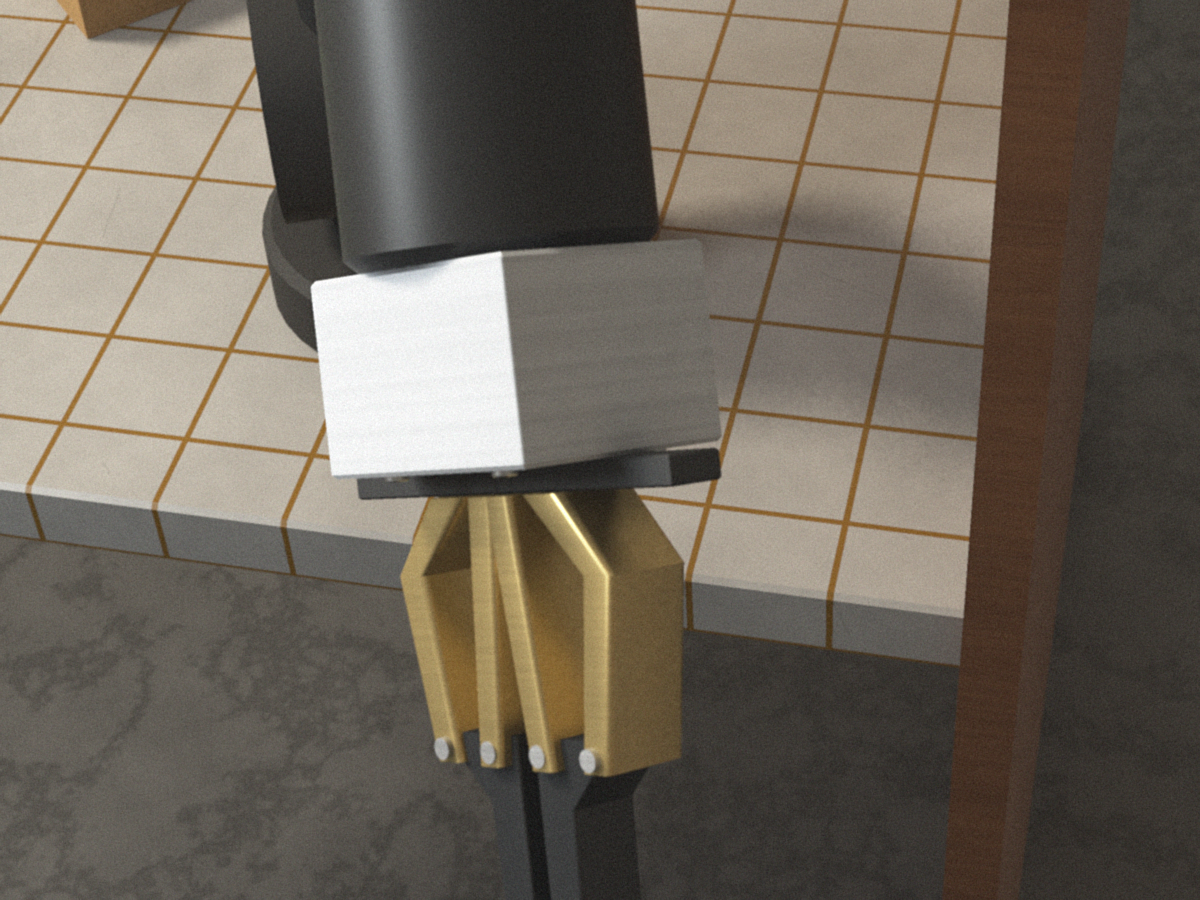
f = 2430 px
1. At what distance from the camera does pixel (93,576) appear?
2055 millimeters
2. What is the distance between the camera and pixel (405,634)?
1990 millimeters
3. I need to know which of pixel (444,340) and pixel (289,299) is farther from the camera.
Pixel (289,299)
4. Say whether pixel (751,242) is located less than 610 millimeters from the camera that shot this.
No
